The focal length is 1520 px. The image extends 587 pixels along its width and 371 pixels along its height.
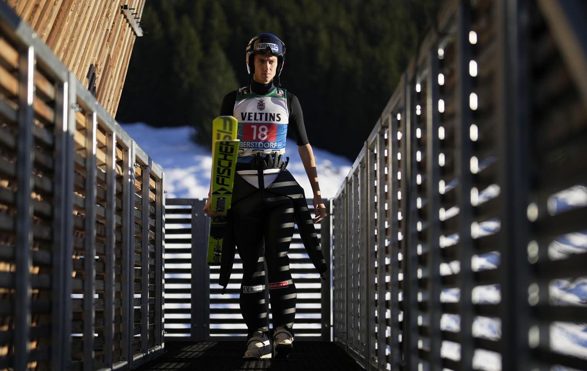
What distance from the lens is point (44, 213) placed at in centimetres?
431

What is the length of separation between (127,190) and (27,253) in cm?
310

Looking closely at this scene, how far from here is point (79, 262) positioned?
205 inches

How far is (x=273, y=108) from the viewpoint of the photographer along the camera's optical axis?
25.9ft

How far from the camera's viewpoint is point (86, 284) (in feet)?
16.9

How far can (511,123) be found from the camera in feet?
8.22

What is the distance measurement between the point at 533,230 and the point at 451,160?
4.10 feet

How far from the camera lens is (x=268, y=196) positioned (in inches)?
299

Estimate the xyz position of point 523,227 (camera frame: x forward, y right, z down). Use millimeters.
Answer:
(2467, 373, 69)

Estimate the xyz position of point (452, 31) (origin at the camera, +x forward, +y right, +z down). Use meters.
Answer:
(3.59, 0.37, -0.36)

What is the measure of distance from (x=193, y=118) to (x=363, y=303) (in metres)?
37.9

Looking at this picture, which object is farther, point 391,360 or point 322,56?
point 322,56

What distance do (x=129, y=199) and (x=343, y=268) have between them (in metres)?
3.98

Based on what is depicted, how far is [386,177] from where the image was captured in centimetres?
607

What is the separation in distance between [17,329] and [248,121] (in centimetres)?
418

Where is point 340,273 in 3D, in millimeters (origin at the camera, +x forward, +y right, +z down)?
(11484, 352, 666)

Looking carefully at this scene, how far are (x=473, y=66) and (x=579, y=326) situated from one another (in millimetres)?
1207

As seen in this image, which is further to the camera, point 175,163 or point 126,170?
point 175,163

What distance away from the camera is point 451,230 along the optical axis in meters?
3.53

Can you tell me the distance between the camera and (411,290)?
446 cm

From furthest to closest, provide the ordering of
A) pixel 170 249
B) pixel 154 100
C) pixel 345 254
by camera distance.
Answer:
pixel 154 100
pixel 170 249
pixel 345 254

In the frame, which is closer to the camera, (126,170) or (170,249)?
(126,170)

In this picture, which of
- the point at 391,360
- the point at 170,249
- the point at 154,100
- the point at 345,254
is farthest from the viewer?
the point at 154,100
